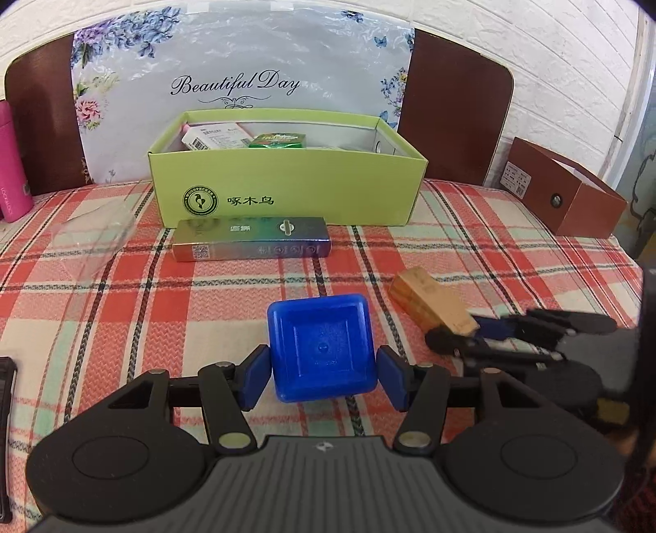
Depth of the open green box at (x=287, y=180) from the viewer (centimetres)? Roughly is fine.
Somewhere near 28 cm.
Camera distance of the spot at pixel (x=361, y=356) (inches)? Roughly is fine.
About 6 in.
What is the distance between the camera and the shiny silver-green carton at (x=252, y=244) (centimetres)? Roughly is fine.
26 cm, roughly.
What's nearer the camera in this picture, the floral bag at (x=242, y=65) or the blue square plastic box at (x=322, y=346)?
The closer one is the blue square plastic box.
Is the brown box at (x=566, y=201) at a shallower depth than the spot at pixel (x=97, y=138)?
no
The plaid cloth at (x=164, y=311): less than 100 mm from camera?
no
